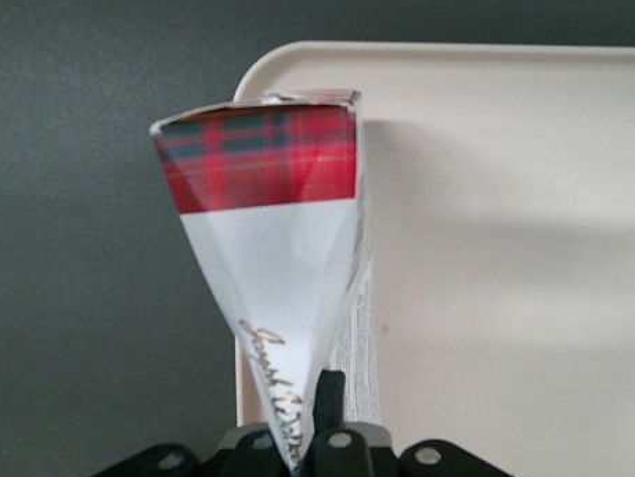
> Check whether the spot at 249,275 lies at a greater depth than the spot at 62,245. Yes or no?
no
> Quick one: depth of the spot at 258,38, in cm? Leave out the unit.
24.1
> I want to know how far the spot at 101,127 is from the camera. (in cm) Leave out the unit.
24.8
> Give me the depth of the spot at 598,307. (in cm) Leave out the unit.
25.0
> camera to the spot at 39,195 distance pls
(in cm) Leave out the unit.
25.3
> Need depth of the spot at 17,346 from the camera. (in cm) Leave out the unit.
26.4
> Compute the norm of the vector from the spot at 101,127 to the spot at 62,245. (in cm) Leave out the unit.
5.8
